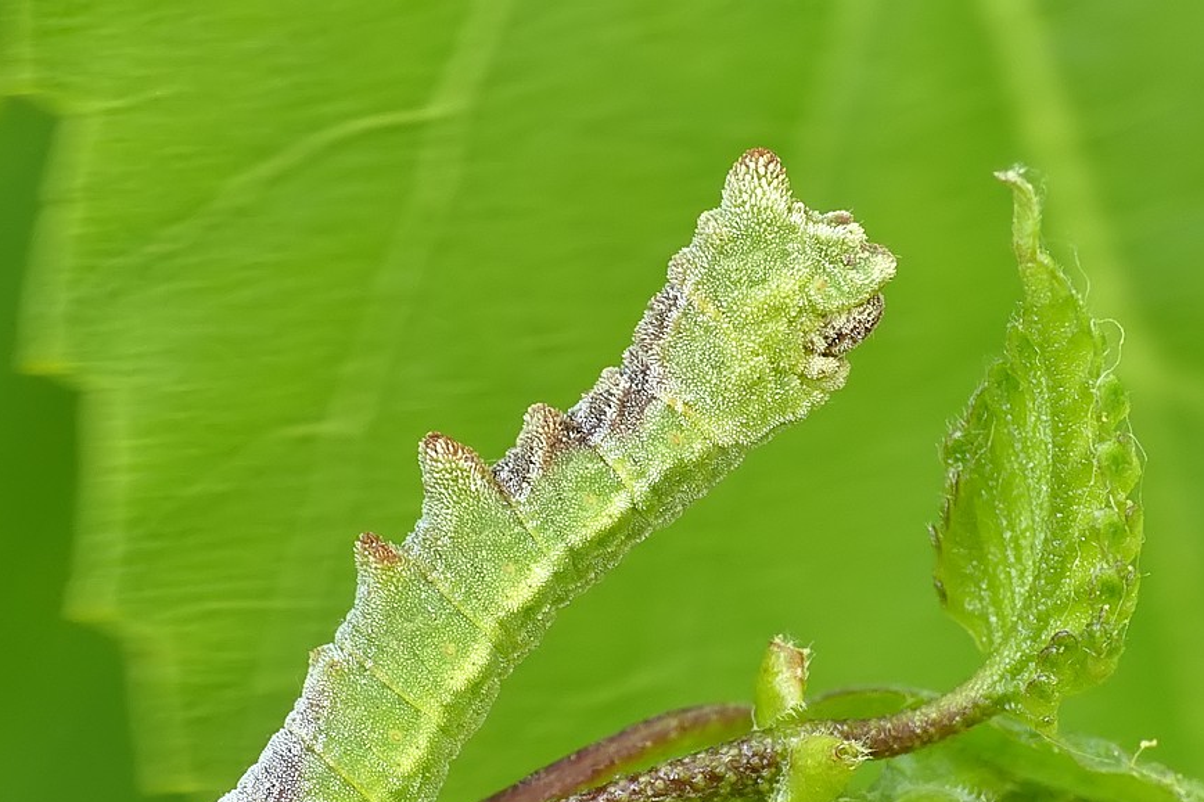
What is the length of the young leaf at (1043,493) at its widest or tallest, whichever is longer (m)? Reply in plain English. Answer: I'd put the young leaf at (1043,493) at 0.01 m.
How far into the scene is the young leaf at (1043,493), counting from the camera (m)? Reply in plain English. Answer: I'd say 0.05 m.
